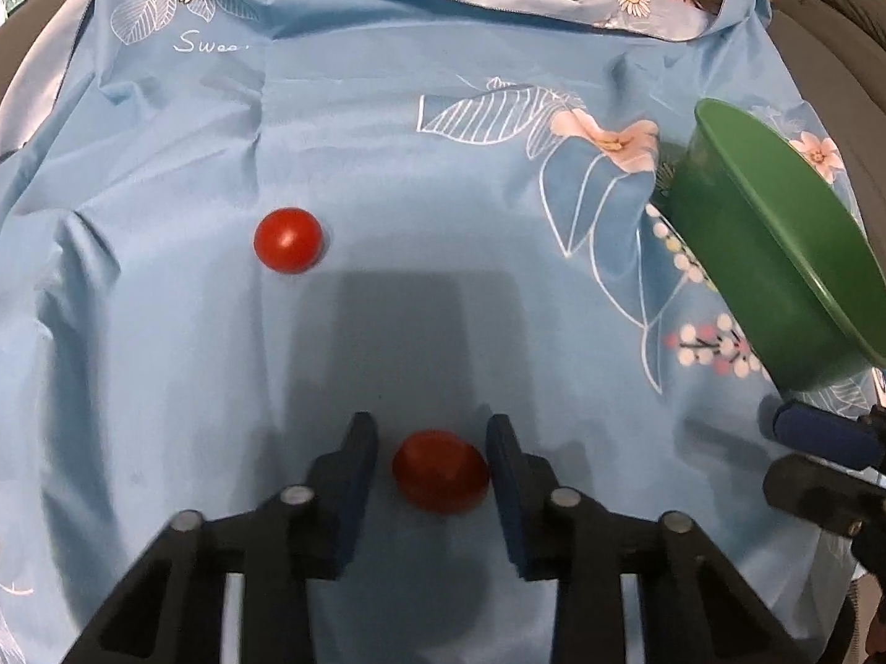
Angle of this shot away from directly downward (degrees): 28
